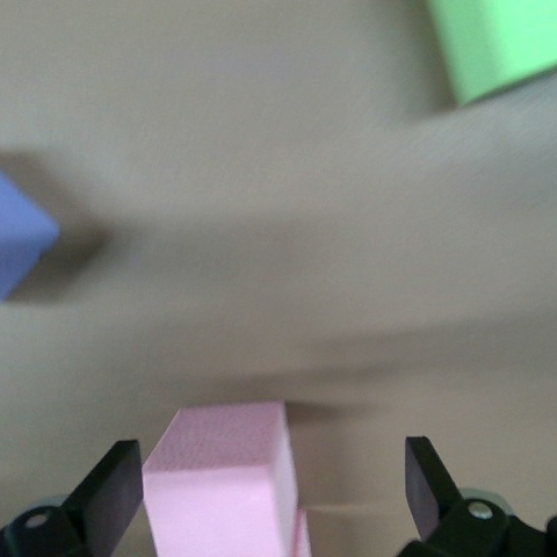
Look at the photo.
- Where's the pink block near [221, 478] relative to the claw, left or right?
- For the pink block near [221, 478], it's left.
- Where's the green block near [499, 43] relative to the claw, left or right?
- For the green block near [499, 43], it's right.
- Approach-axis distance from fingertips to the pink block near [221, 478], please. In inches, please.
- Around 0.8 in forward.
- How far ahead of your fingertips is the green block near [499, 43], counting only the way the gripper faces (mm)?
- Close to 7 mm.
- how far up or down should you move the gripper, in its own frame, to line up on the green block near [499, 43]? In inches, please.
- Shift 5.6 in up.
